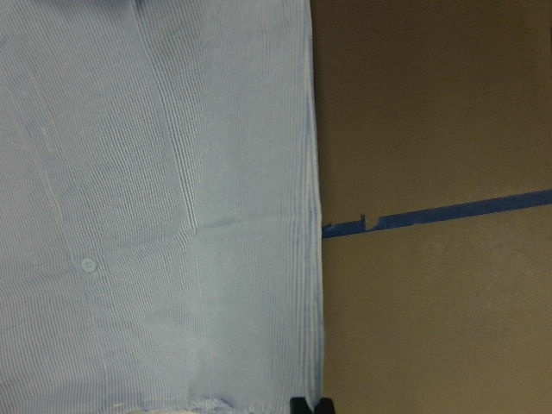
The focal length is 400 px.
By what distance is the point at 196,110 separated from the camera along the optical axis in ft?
0.904

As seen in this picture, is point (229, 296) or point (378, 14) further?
point (229, 296)

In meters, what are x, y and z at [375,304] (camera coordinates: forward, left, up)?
(0.302, -0.075, -0.075)

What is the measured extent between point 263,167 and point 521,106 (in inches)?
6.46

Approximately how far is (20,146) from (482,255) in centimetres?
34.6

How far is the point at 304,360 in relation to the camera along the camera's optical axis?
0.255 metres

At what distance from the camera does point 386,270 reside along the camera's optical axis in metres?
0.293

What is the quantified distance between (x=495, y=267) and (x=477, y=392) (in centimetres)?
10.7

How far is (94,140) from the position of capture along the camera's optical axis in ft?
0.955

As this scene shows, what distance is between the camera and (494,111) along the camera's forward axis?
24.5 cm

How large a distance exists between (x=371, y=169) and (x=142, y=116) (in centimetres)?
16.4

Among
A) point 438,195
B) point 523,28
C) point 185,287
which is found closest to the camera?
point 523,28

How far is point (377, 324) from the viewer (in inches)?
12.09

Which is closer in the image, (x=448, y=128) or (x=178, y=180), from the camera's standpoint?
(x=448, y=128)

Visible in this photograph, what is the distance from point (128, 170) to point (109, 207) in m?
0.032

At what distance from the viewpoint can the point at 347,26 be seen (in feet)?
0.811

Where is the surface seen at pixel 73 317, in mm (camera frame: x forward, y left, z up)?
(306, 156, -86)

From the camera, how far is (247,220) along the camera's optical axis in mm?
280

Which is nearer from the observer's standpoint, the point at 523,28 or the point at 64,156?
the point at 523,28

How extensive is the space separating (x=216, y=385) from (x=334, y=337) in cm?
9.9

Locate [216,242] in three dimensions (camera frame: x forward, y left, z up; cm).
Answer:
(28.7, 4.4, -2.7)

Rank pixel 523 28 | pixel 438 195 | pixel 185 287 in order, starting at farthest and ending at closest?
pixel 185 287, pixel 438 195, pixel 523 28

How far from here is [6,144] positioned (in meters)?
0.302
